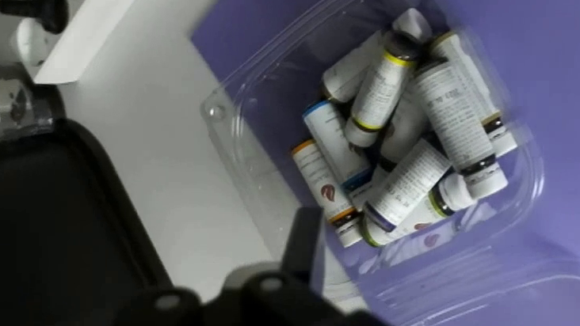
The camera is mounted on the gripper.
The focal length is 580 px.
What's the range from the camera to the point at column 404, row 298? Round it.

40 cm

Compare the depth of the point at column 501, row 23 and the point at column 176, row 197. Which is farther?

the point at column 176, row 197

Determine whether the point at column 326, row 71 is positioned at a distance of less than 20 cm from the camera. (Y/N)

N

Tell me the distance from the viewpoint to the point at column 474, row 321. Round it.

37 cm

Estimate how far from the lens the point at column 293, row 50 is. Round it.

41 cm

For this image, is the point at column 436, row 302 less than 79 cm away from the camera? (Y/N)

Y

